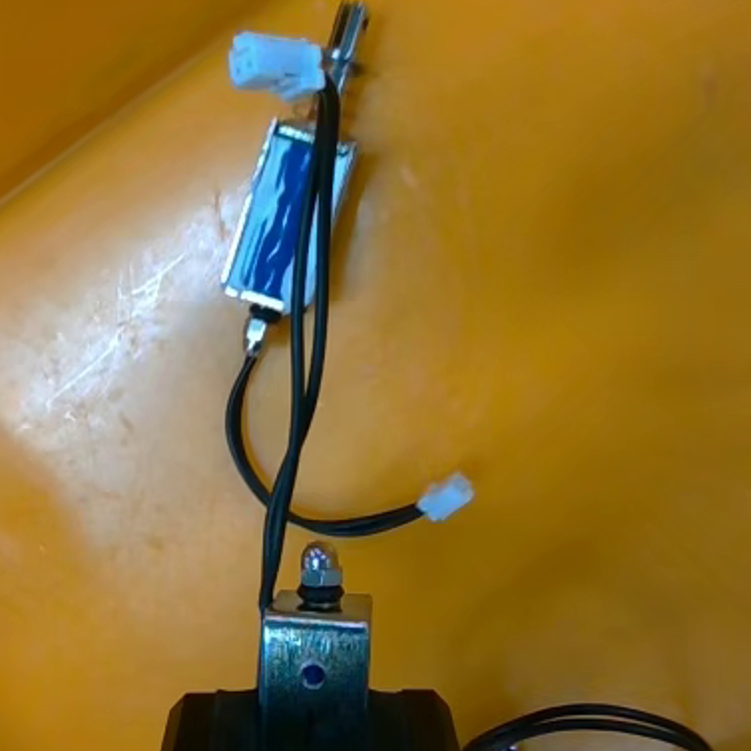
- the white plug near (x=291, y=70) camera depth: 13 cm
